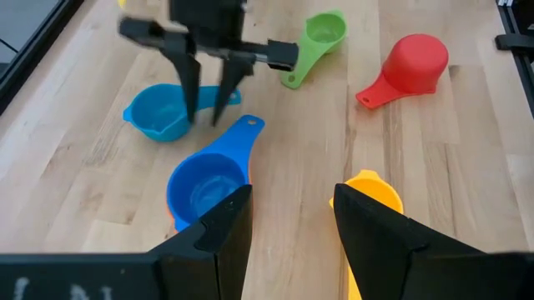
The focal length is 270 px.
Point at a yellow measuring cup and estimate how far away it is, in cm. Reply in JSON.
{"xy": [368, 182], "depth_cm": 28.3}
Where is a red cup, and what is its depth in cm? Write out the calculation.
Pixel: (414, 66)
Edge pixels: (388, 102), (437, 39)
Size in pixels = sqrt((437 - 388)^2 + (102 - 39)^2) = 80 px
Actual size ≈ 10.0 cm
Depth = focal length * actual size / size in pixels = 270 * 10.0 / 80 = 33.8 cm
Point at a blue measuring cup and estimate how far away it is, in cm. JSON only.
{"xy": [210, 174], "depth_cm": 30.1}
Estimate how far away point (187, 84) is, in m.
0.284
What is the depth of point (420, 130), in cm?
34.2
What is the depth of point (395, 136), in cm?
34.1
